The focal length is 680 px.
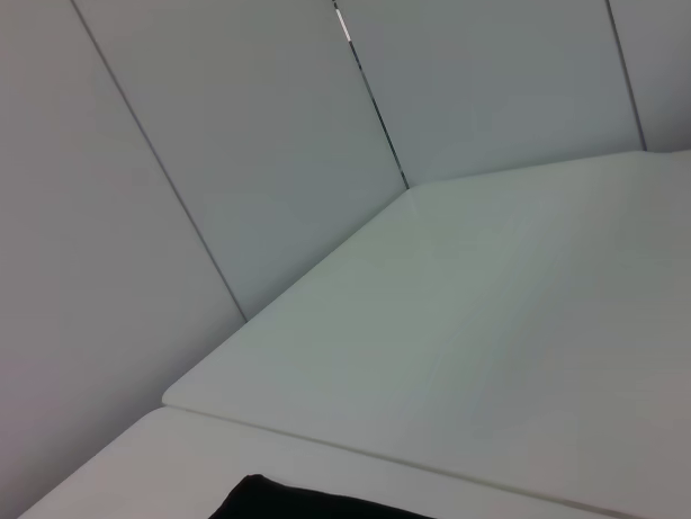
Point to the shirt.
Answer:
[314, 515]

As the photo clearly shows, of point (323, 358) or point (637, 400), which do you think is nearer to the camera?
point (637, 400)

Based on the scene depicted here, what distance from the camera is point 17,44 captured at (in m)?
0.797

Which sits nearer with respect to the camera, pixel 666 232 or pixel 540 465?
pixel 540 465

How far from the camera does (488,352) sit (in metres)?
0.641

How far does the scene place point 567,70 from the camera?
3.039 feet

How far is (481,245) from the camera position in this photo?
86.4 centimetres

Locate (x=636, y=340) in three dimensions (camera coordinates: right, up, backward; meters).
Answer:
(0.241, -0.067, -0.566)

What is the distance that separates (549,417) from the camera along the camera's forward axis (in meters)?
0.529

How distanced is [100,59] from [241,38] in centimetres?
20.9

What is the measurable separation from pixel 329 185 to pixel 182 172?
0.255 metres

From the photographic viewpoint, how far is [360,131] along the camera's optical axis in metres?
1.138

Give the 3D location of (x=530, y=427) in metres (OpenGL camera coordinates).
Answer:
(0.143, -0.130, -0.528)

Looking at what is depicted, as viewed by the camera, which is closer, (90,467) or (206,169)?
(90,467)

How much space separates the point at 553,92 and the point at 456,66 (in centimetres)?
15.0

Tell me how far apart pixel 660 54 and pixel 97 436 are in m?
0.854

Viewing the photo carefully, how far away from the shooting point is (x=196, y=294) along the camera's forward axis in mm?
960

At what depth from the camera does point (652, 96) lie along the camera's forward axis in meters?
0.881
